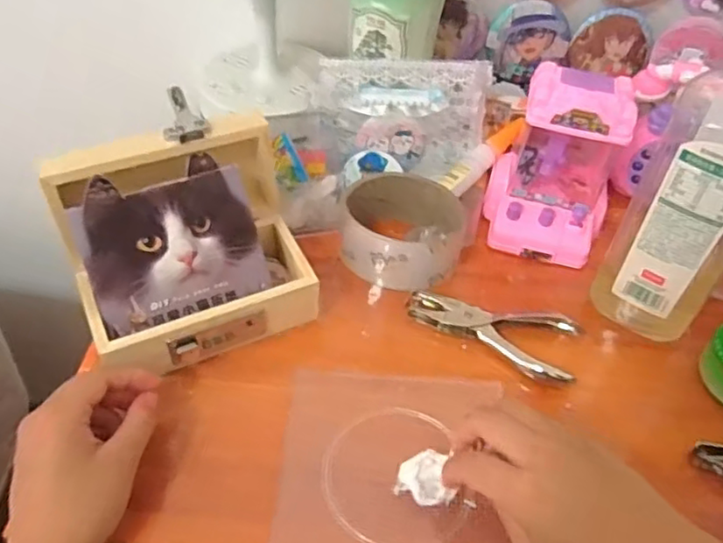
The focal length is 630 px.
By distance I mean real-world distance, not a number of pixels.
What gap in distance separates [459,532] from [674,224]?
232mm

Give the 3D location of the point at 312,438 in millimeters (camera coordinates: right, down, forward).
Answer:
(-31, 104, 390)

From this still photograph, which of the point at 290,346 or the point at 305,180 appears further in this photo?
the point at 305,180

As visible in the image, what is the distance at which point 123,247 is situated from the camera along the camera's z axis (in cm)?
38.7

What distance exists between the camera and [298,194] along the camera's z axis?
50.4cm

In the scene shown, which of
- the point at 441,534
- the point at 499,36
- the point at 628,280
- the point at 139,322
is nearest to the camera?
the point at 441,534

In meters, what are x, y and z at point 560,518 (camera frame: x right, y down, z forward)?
(0.094, 0.116, 0.295)

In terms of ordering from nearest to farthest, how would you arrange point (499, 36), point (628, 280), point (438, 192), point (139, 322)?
point (139, 322) < point (628, 280) < point (438, 192) < point (499, 36)

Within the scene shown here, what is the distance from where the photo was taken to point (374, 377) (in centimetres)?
42.5

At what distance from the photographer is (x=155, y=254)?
0.395m

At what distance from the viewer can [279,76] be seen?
1.795ft

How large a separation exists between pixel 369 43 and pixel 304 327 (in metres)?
0.232

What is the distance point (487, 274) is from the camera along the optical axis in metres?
0.505

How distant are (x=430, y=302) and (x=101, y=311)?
8.87 inches

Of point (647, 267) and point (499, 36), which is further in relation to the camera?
point (499, 36)

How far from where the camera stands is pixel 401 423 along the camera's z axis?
0.406 metres

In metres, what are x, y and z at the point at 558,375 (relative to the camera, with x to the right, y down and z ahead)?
(0.137, 0.072, 0.436)

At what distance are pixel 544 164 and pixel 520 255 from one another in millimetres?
74

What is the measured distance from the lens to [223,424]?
15.56 inches

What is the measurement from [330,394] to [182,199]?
15.8cm

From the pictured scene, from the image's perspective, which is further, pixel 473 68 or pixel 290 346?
pixel 473 68

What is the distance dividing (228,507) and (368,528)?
0.086 m

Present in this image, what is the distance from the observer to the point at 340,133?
536mm
